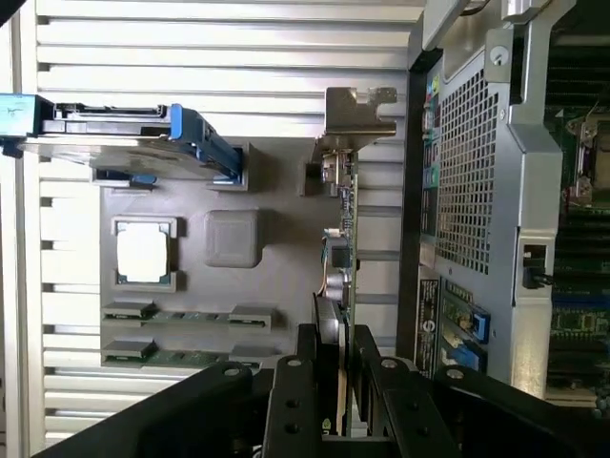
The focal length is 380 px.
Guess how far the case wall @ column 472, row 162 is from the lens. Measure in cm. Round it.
22cm
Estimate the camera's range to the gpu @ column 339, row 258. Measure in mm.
154mm
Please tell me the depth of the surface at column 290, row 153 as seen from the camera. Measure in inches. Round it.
13in
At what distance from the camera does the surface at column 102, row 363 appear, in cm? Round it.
32cm
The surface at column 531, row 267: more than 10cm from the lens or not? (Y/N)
Y
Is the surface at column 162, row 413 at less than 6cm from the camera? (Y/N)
N
